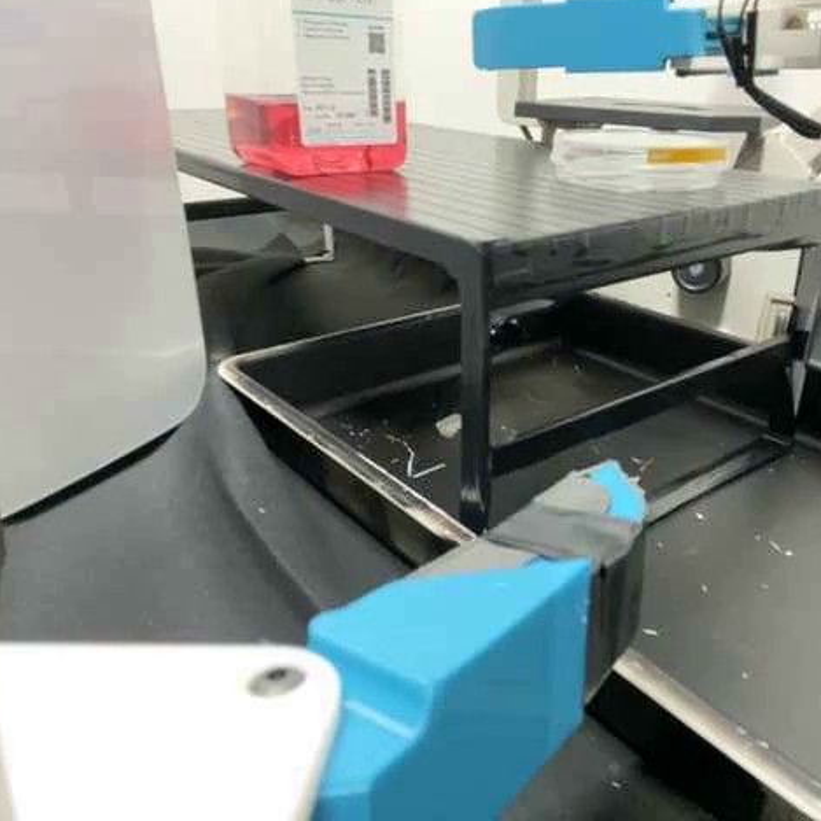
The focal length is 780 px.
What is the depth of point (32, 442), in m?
0.36
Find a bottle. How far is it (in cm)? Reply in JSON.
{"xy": [315, 107], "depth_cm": 36.0}
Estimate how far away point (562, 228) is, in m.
0.28
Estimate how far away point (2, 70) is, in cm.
31.8
